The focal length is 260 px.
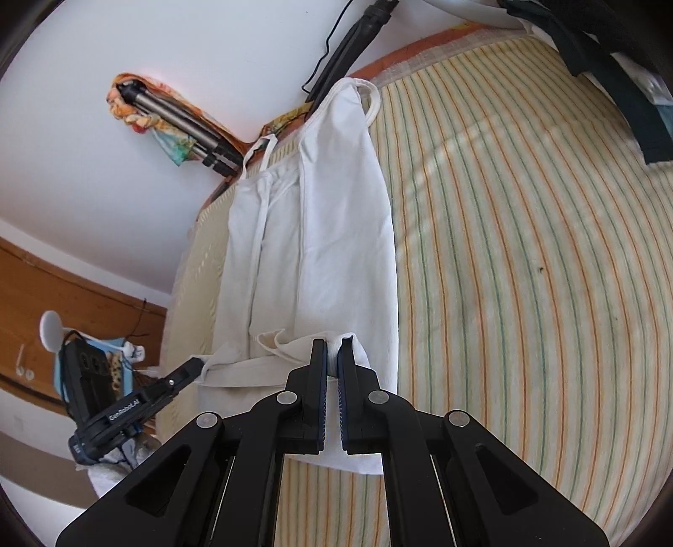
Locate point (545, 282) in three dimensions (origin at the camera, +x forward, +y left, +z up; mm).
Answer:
(84, -94, -2)

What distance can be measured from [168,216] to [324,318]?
2.562 ft

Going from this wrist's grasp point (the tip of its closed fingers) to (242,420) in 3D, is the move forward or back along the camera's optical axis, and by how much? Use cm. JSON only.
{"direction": "back", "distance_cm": 6.0}

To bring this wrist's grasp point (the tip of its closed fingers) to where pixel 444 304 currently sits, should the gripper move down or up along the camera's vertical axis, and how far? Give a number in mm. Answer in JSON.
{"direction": "up", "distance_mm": 23}

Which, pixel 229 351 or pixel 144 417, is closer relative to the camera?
pixel 144 417

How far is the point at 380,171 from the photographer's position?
172 millimetres

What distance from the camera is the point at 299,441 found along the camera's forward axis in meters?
0.07

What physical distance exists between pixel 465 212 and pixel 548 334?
7.7 cm

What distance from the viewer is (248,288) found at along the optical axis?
0.792 feet

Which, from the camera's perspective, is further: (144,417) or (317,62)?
(317,62)

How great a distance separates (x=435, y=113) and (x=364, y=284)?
144 mm

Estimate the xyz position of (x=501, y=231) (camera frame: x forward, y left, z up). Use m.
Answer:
(0.105, -0.083, 0.023)

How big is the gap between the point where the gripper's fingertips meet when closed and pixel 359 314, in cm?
2.8

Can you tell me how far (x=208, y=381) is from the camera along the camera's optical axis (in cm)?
22.9

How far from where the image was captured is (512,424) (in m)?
0.07

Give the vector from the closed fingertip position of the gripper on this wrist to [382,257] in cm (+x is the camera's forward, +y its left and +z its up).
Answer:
(1.8, -2.8, 4.9)

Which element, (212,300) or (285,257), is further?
(212,300)

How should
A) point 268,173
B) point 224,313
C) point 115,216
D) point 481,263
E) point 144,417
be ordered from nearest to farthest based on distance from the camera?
point 481,263 → point 144,417 → point 224,313 → point 268,173 → point 115,216

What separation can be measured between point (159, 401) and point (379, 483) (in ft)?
0.62

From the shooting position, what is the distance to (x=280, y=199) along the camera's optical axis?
25.8 cm

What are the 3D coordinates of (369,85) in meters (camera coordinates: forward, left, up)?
(0.213, -0.039, 0.202)

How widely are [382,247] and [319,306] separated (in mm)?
56

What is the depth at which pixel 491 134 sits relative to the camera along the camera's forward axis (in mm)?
120

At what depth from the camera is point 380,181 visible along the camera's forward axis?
167 mm

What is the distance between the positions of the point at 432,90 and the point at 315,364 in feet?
0.75

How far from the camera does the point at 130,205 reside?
24.62 inches

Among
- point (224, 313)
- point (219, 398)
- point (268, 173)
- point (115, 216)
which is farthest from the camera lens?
point (115, 216)
